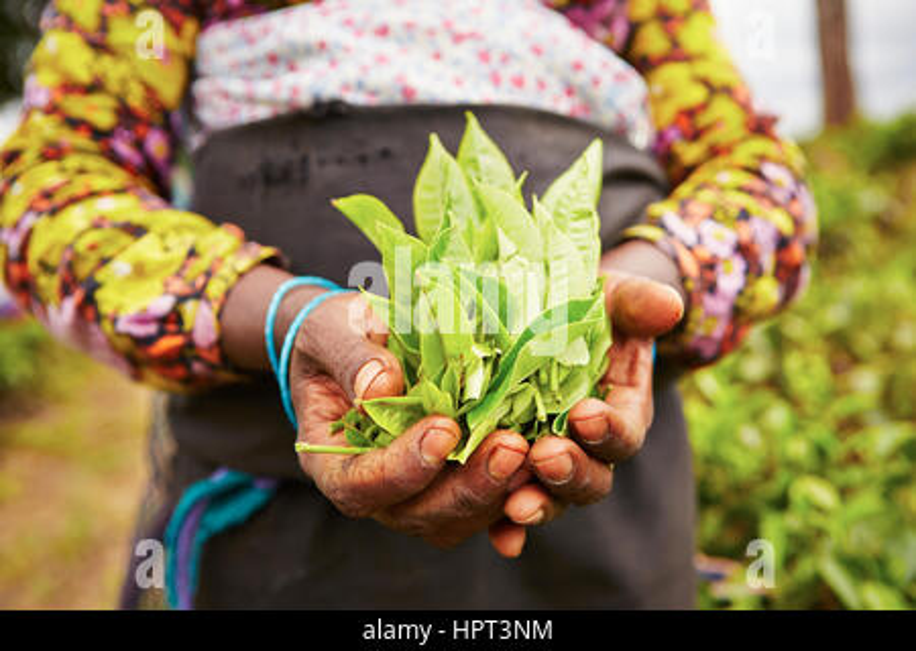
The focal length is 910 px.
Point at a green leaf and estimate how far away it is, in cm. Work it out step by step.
Position in the image: (518, 369)
Edge pixels: (454, 456), (583, 300)
Size in the image = √((583 − 454)² + (456 − 300)²) = 202 px
Real size ≈ 9.1 cm
Distance = focal length × real size ÷ size in the image = 910 × 9.1 ÷ 202 = 41.0 cm
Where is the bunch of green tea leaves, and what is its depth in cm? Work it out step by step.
Position in the image: (485, 298)
Edge pixels: (461, 460), (497, 147)
Size in the image = √((497 − 461)² + (460 − 147)²) = 315 px
Real size ≈ 14.9 cm
Distance = focal length × real size ÷ size in the image = 910 × 14.9 ÷ 315 = 43.0 cm
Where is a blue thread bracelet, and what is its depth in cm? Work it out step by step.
Position in the image: (290, 350)
Edge pixels: (290, 422), (314, 298)
Size in the image = √((314 − 290)² + (422 − 298)²) = 126 px
Real size ≈ 6.4 cm
Distance = focal length × real size ÷ size in the image = 910 × 6.4 ÷ 126 = 46.2 cm
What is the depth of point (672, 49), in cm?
59.0
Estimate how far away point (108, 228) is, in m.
0.50
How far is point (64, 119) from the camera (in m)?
0.54
